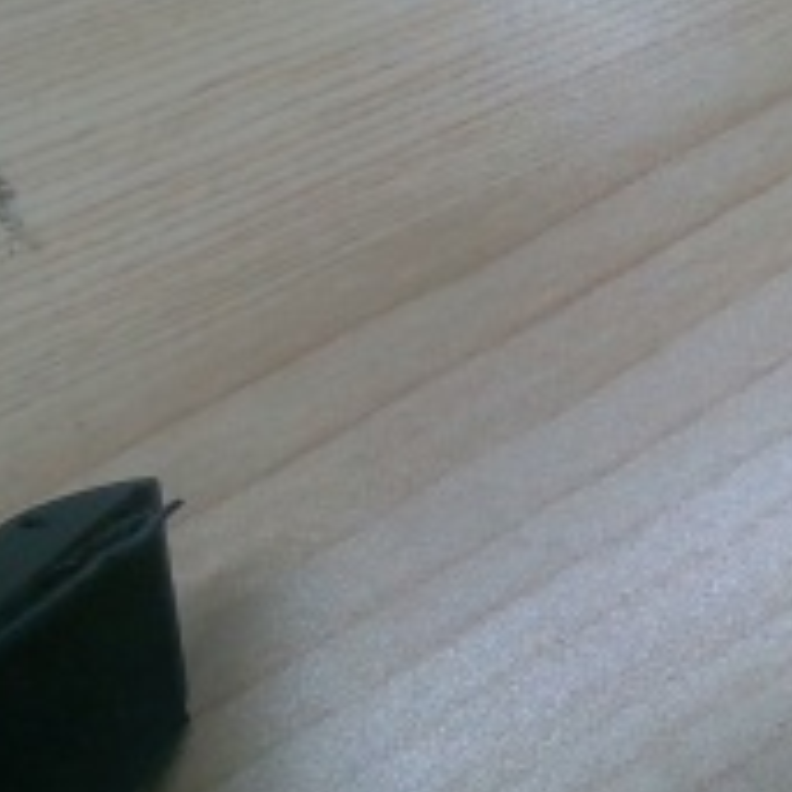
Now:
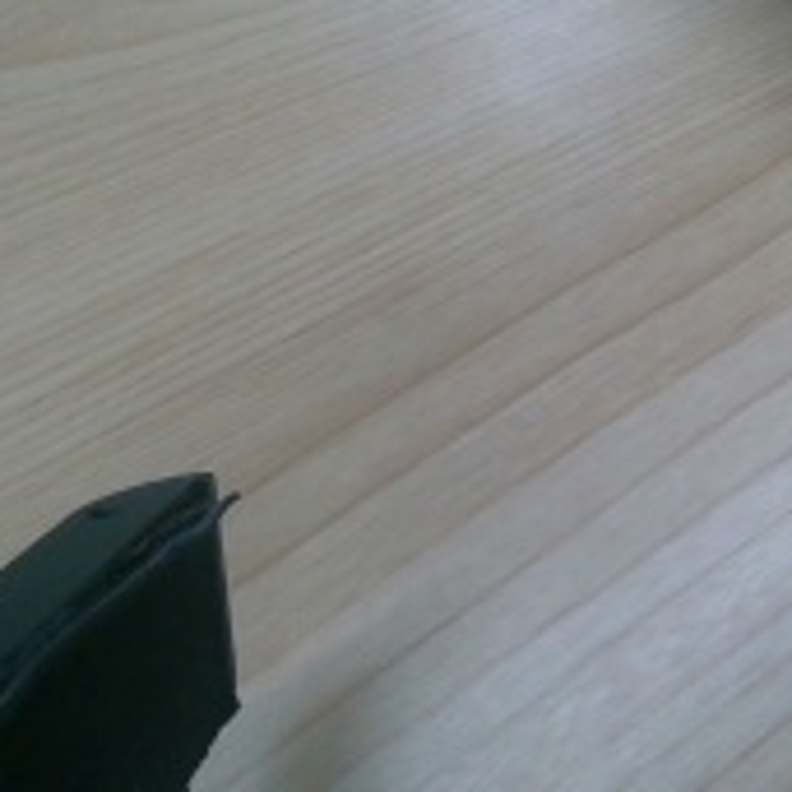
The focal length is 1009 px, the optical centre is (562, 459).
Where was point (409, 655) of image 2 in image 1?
[786, 363]
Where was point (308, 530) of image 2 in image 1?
[665, 238]
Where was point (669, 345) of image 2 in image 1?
out of view
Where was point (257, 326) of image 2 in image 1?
[589, 43]
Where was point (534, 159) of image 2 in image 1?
out of view
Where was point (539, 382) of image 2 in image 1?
out of view
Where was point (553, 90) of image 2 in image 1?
out of view
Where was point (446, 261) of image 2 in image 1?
out of view
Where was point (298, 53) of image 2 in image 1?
out of view
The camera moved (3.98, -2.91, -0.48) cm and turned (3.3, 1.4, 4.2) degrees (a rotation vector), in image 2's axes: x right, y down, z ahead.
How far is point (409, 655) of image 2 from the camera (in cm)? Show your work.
In image 1: (786, 363)
Lens distortion: small
Corrected for the turn = (786, 363) rotated by (-3.3, -1.4, -4.2) degrees = (754, 407)
Shift in x = 754 - 409 = 345 px
Pixels from centre = 754 - 562 = 192 px
Depth = (focal length × move right - pixels from centre × move ahead) / shift = (1009 × 3.98 - 192 × (-0.48)) / 345 = (4015.82 - (-92.16)) / 345 = 4107.98 / 345 = 11.9 cm
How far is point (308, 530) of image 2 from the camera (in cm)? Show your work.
In image 1: (665, 238)
Lens distortion: small
Corrected for the turn = (665, 238) rotated by (-3.3, -1.4, -4.2) degrees = (625, 293)
Shift in x = 625 - 308 = 317 px
Pixels from centre = 625 - 562 = 63 px
Depth = (focal length × move right - pixels from centre × move ahead) / shift = (1009 × 3.98 - 63 × (-0.48)) / 317 = (4015.82 - (-30.24)) / 317 = 4046.06 / 317 = 12.8 cm
